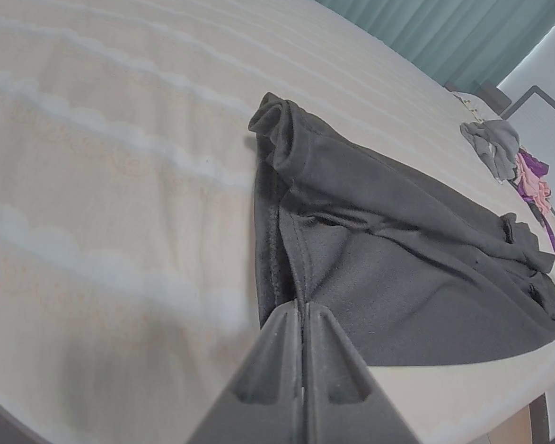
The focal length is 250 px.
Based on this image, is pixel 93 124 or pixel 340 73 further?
pixel 340 73

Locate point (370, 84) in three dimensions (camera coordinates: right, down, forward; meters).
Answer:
(0.166, -0.247, 0.381)

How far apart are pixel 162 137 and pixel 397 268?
0.574 feet

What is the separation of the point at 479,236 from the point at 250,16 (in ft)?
1.492

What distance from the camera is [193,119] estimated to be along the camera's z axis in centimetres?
16.1

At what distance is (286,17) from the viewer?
1.338 ft

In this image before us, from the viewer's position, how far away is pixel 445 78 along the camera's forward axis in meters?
1.366

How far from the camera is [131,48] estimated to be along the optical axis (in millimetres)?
168

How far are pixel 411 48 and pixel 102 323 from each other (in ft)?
6.263

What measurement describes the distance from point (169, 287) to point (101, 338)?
0.035 metres

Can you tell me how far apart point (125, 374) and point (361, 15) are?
1.774 metres

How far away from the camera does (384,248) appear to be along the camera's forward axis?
0.530ft

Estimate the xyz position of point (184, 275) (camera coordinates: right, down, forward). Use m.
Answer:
(-0.042, 0.025, 0.110)

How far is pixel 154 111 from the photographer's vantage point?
148 mm

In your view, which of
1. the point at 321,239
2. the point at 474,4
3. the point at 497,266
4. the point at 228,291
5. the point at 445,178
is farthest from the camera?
the point at 474,4

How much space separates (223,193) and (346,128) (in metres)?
0.172

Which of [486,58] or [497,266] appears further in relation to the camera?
[486,58]

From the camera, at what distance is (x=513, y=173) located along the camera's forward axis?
461 millimetres

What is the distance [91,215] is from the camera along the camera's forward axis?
0.101 meters

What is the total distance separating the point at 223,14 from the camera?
28.5cm

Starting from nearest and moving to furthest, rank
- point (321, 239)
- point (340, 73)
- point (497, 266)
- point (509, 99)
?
point (321, 239), point (497, 266), point (340, 73), point (509, 99)

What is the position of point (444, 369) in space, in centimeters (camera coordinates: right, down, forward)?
(10.9, 10.6, 13.5)

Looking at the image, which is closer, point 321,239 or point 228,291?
point 228,291
